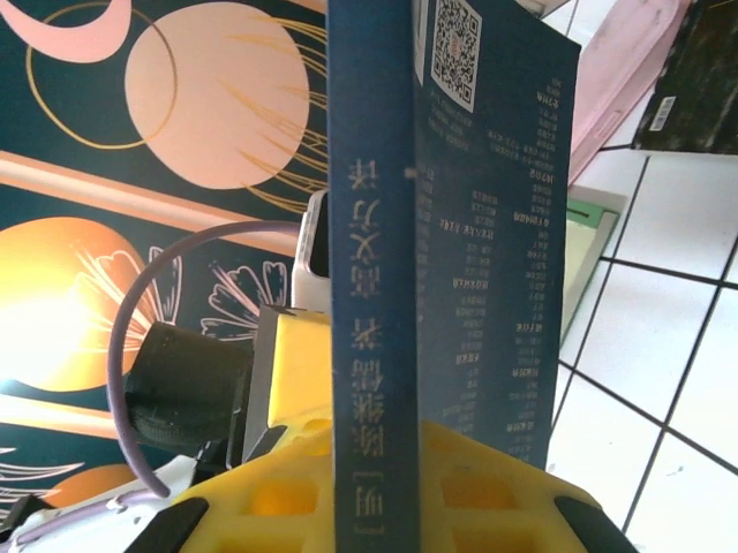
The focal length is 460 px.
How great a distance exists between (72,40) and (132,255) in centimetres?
29.2

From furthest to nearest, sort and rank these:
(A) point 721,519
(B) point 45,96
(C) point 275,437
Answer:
(B) point 45,96 → (A) point 721,519 → (C) point 275,437

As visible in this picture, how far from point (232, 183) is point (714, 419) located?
23.99 inches

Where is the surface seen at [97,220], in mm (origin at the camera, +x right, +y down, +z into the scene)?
(-386, -87, 643)

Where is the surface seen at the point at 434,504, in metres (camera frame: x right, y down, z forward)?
(0.009, 0.030, 0.062)

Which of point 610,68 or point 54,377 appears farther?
point 54,377

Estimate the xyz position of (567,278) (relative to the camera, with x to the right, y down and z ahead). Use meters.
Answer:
(0.180, -0.003, 0.410)

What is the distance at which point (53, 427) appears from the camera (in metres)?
0.684

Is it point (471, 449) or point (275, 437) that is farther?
point (275, 437)

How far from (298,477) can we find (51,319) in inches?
29.06

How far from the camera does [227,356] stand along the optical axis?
0.258m

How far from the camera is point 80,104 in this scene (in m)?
0.614

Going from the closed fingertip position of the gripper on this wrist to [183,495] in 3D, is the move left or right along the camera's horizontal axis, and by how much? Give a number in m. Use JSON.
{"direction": "left", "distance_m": 0.029}

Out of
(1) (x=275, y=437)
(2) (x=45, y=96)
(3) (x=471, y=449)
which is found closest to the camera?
(3) (x=471, y=449)

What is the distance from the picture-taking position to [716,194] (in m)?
0.303

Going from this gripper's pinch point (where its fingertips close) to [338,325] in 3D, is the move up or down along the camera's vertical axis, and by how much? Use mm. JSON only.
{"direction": "up", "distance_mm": 29}

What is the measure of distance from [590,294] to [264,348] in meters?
0.335

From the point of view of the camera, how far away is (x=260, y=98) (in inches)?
25.56

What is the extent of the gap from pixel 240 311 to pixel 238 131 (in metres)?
0.266

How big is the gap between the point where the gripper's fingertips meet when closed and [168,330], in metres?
0.194

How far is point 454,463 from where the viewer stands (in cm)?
7.1

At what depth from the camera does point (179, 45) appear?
0.621 metres

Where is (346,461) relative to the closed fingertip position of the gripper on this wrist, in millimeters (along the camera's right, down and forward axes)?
(-5, -13, -39)

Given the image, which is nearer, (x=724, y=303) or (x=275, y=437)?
(x=275, y=437)

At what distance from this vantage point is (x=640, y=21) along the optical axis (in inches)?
14.67

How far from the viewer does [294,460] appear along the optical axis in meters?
0.073

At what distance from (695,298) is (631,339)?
0.190 ft
